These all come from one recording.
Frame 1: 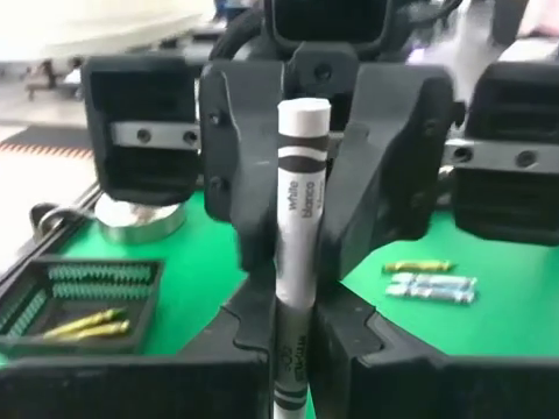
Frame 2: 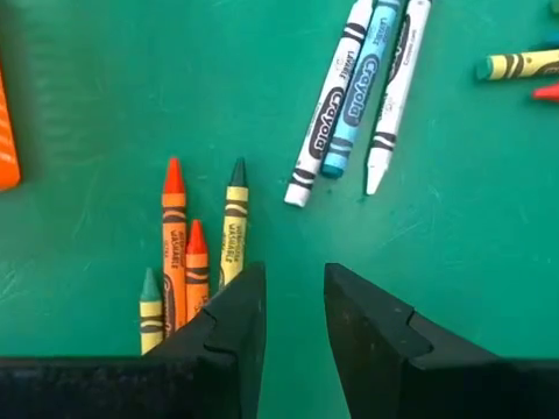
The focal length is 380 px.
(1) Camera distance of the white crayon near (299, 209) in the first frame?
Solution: Estimated at 7.5 cm.
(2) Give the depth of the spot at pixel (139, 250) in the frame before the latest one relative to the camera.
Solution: Somewhere near 50.2 cm.
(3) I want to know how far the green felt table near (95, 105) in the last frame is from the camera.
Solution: That's 15.3 cm.
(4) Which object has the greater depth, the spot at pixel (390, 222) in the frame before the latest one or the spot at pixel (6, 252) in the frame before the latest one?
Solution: The spot at pixel (6, 252) in the frame before the latest one is further.
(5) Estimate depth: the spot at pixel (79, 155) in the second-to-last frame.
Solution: It's about 269.1 cm away.
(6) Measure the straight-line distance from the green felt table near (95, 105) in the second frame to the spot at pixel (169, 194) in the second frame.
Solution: About 5.1 cm, straight-line.
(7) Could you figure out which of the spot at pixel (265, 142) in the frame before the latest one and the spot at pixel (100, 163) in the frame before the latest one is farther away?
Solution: The spot at pixel (100, 163) in the frame before the latest one is deeper.
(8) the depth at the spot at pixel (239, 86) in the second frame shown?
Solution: I'd say 15.3 cm.
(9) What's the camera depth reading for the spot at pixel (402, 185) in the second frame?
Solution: Estimated at 15.2 cm.
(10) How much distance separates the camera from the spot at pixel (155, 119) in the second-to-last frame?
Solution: The camera is 14.9 cm from the spot at pixel (155, 119) in the second-to-last frame.
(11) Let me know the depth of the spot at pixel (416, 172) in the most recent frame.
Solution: 15.2 cm from the camera.
